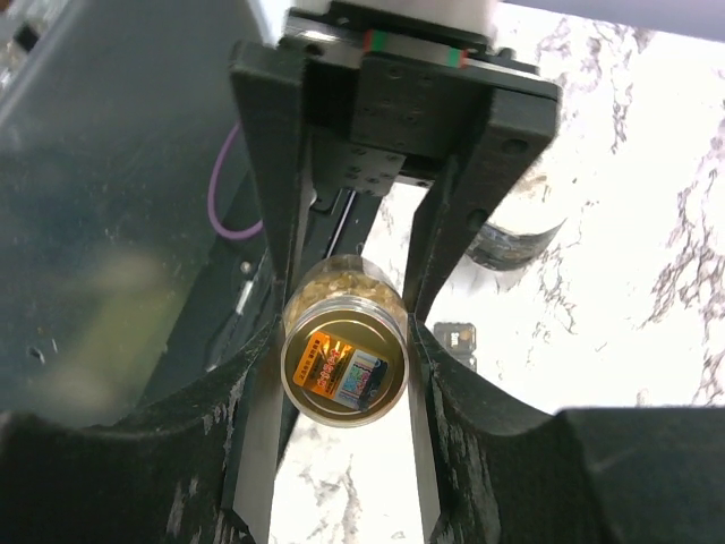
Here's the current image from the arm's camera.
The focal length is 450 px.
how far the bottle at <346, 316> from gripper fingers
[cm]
1.8 cm

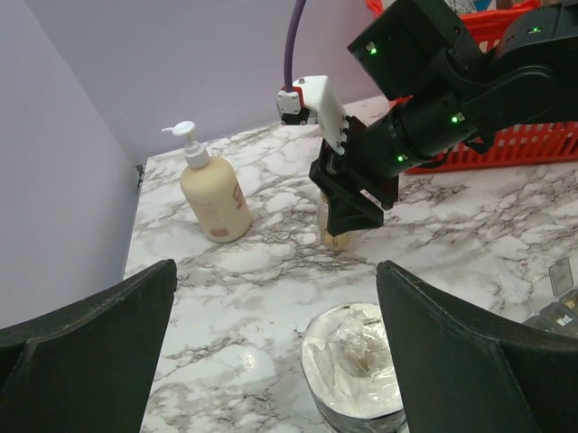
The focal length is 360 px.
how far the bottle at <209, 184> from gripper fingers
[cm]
34.7 cm

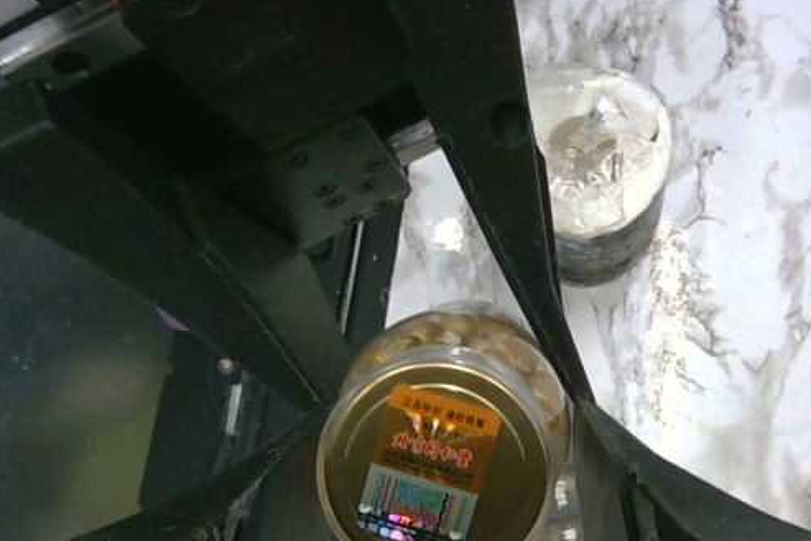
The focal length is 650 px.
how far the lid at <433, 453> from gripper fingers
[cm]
4.3 cm

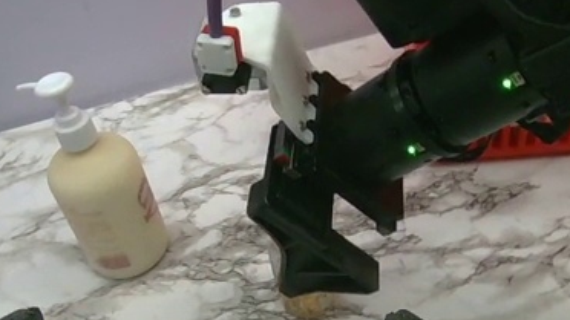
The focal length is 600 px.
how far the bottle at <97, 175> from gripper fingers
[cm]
34.8 cm

